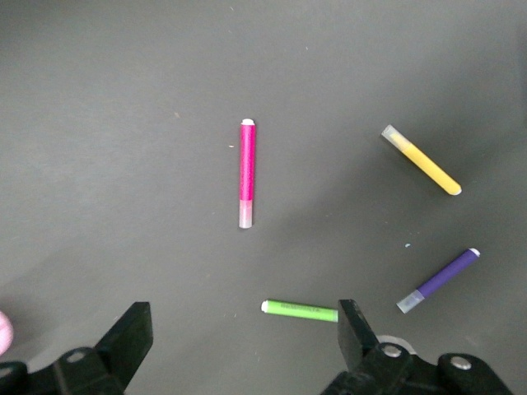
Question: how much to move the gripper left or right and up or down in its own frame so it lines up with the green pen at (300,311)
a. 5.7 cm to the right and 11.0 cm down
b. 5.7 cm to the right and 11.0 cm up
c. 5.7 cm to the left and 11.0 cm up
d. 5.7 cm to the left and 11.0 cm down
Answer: a. 5.7 cm to the right and 11.0 cm down

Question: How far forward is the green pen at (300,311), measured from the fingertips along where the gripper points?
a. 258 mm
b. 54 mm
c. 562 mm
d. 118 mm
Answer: a. 258 mm

